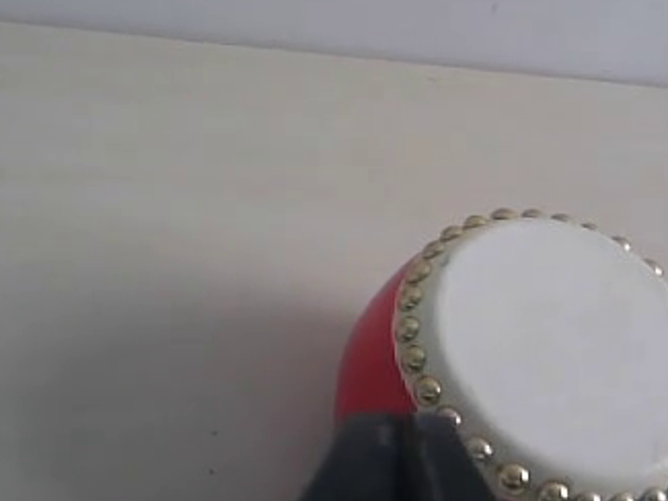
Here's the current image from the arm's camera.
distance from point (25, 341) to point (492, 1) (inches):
12.2
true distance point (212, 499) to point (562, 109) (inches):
12.8
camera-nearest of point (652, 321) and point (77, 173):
point (652, 321)
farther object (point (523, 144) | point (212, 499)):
point (523, 144)
